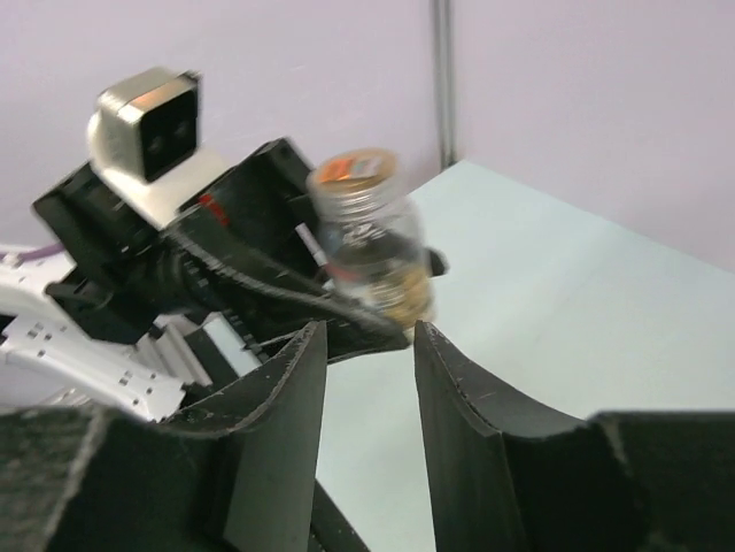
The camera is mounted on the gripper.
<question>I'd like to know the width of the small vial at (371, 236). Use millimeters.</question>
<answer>Looks like 49 millimeters.</answer>
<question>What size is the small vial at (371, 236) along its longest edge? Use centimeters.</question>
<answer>About 8.1 centimeters.</answer>
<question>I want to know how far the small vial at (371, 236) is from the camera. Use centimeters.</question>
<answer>20.4 centimeters.</answer>
